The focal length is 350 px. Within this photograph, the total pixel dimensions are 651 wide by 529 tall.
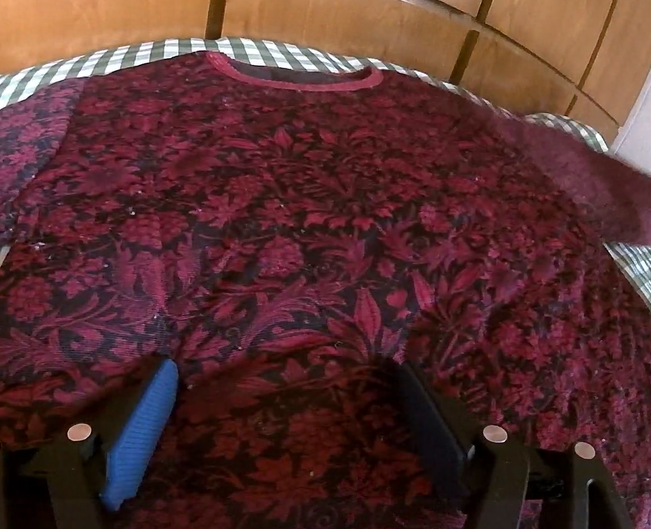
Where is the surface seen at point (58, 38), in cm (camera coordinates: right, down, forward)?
(-31.1, -28.4, 25.7)

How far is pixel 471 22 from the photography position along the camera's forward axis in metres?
0.431

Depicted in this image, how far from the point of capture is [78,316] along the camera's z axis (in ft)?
0.299

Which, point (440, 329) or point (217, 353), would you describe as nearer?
point (217, 353)

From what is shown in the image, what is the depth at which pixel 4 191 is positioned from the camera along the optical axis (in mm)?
109

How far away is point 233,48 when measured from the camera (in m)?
0.320

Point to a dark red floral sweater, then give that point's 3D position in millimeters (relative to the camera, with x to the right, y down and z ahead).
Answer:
(289, 239), at (-14, -10, 140)

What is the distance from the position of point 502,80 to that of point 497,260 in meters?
0.574

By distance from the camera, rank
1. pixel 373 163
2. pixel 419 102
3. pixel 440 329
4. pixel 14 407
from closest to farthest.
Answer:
1. pixel 14 407
2. pixel 440 329
3. pixel 373 163
4. pixel 419 102

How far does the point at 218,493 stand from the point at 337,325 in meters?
0.069

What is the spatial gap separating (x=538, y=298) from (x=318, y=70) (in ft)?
0.984

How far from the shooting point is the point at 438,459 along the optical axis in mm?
78

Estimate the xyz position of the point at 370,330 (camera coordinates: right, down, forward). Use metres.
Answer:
(0.016, 0.024, 0.124)

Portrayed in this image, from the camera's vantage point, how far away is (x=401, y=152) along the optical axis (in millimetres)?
215

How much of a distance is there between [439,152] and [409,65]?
34.2 centimetres

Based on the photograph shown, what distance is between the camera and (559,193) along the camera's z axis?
256mm

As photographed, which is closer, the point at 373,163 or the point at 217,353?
the point at 217,353

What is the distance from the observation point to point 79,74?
9.16 inches
